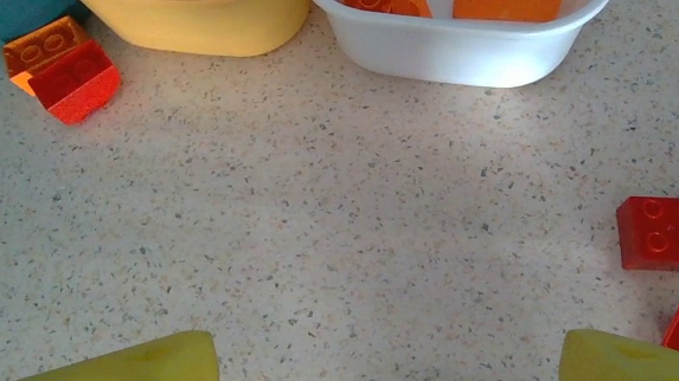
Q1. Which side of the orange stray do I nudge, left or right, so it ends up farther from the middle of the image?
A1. right

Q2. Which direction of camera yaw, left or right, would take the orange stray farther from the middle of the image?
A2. right

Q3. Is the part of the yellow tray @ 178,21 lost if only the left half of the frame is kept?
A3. no

